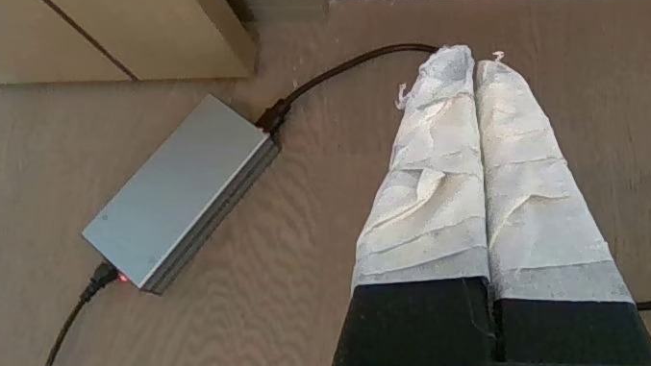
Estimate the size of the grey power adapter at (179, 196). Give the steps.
Physical size ~ 20.6 cm
Edge pixels: (116, 268), (247, 121)
Size in pixels = sqrt((247 - 116)**2 + (268 - 121)**2) = 197 px
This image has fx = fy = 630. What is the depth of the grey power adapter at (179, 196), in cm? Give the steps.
Distance = focal length * physical size / size in pixels = 630 * 20.6 / 197 = 65.9 cm
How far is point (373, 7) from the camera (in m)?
0.849
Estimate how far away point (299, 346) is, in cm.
66.6
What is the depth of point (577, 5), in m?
0.825
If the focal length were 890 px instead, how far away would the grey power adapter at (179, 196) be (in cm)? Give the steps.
Distance = focal length * physical size / size in pixels = 890 * 20.6 / 197 = 93.1 cm
